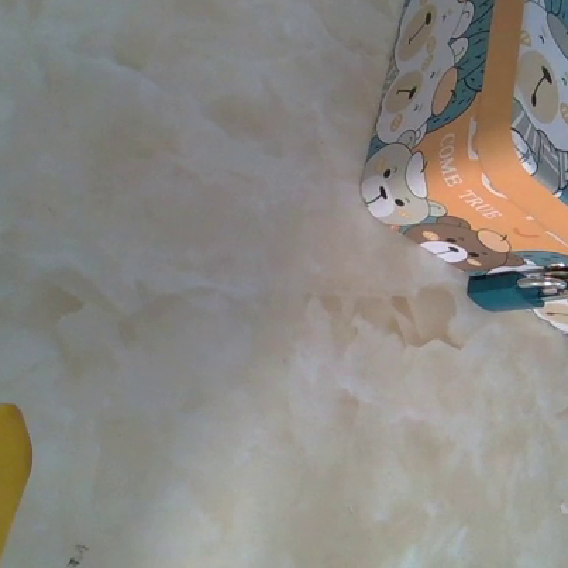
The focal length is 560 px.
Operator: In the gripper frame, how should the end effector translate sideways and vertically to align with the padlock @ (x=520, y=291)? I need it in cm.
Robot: right by 9.3 centimetres; down by 5.4 centimetres
